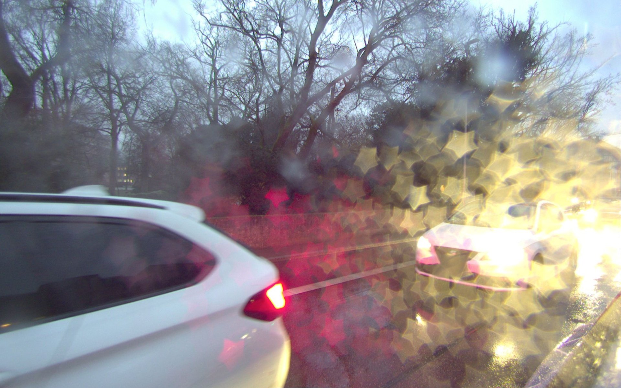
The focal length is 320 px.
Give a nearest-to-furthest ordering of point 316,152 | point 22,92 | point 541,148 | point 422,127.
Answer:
point 22,92
point 422,127
point 316,152
point 541,148

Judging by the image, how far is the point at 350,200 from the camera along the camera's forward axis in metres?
11.8

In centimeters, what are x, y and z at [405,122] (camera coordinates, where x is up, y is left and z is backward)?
(326, -495, -1603)

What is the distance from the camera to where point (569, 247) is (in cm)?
576

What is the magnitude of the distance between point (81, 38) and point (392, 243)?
30.6ft

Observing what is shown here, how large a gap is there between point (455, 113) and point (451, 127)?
256cm

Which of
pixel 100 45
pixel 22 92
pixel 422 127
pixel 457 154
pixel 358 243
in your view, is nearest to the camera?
pixel 100 45

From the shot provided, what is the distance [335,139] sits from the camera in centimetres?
2341

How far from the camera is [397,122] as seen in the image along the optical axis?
15.6 m

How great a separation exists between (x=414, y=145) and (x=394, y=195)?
7.54 feet

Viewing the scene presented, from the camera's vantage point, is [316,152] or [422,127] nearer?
[422,127]

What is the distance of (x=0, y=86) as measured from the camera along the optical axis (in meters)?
8.32

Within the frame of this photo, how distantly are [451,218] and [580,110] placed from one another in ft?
84.7

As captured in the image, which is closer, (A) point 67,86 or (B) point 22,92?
(A) point 67,86

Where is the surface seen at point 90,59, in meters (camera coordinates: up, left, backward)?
(0.54, 0.93, -1.38)

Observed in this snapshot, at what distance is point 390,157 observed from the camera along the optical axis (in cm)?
1400

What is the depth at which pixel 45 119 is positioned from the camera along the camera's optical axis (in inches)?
267

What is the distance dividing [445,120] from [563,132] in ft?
64.3

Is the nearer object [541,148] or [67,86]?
[67,86]

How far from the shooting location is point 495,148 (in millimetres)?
18527

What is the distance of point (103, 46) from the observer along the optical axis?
4.40 feet

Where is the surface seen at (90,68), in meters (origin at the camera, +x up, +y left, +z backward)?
(0.49, 0.89, -1.33)

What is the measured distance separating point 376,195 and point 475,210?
5593 millimetres
